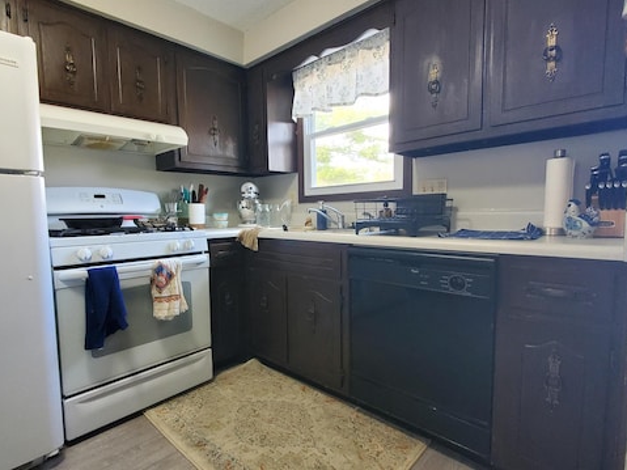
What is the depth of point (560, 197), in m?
1.399
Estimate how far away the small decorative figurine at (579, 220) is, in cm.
132.3
